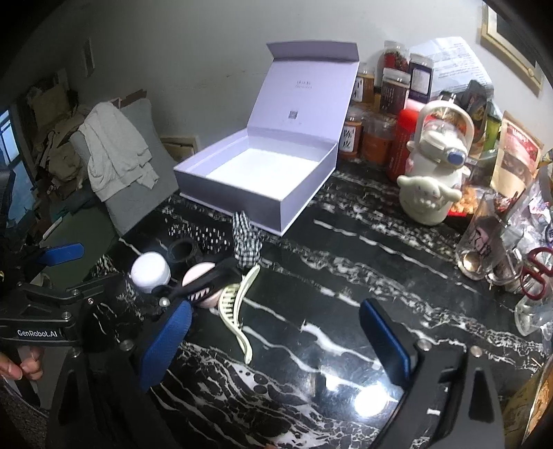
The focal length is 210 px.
Could you work out the distance between pixel <286, 316> and the white cartoon bottle near <431, 172>?
26.8 cm
How far is pixel <436, 116> away from pixel <288, 204>?
36.5 cm
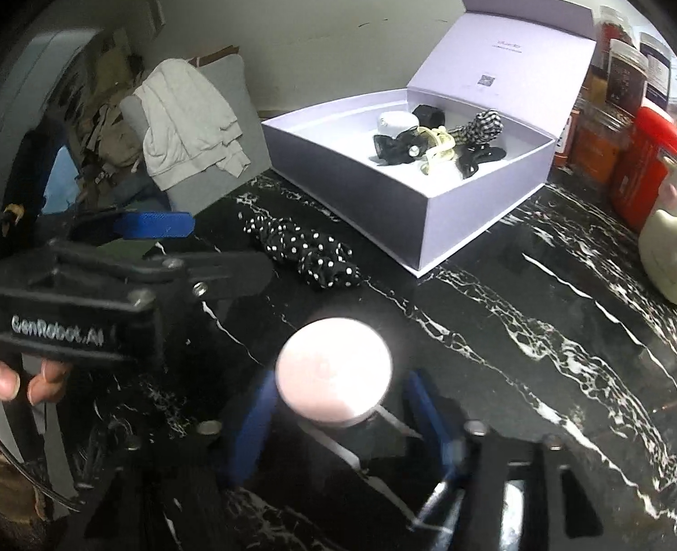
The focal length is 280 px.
Could you work out the distance between pixel <189, 98> and the pink round jar near <334, 372>?
92.1 cm
How far is pixel <244, 133> away from the scrunchie near <306, 254>?
84.7 cm
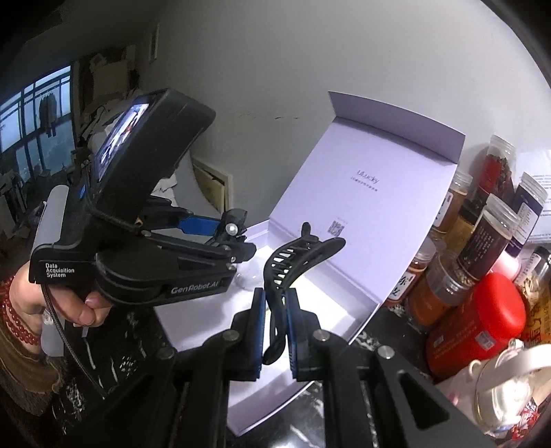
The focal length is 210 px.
Could you work out the distance between pixel <160, 255> and pixel <158, 210>?
7.7 cm
How far is pixel <128, 87> away from pixel <169, 174>?
260.1 cm
